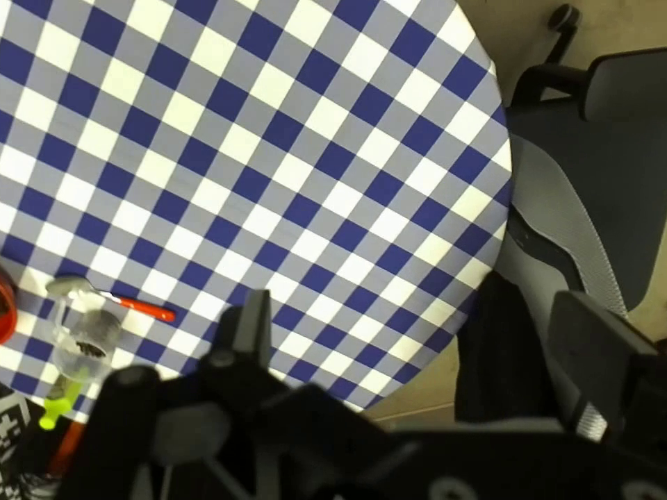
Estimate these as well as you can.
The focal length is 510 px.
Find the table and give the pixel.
[284, 153]

